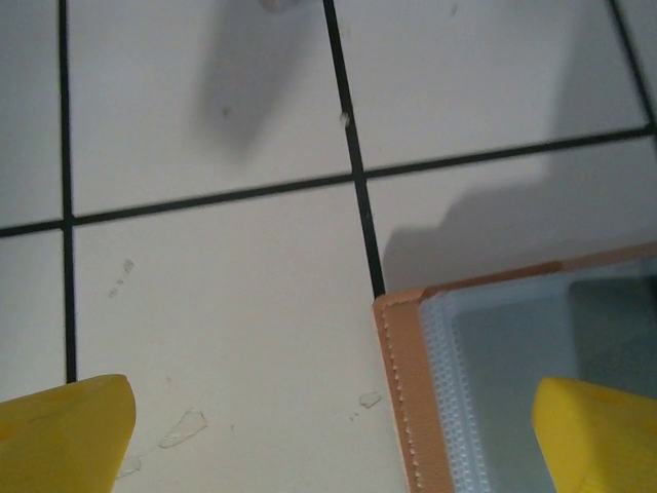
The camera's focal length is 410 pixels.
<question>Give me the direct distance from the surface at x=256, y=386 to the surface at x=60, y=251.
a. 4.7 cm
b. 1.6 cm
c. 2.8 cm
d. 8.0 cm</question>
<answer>d</answer>
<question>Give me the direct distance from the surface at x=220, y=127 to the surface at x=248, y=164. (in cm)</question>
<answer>1.7 cm</answer>
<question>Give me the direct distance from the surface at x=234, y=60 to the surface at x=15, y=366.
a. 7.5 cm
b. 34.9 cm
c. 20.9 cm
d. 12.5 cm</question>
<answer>d</answer>
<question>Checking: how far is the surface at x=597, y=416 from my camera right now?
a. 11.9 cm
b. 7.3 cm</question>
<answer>b</answer>
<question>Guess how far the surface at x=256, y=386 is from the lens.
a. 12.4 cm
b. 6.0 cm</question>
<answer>a</answer>
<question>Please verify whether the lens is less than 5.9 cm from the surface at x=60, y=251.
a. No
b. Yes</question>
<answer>a</answer>
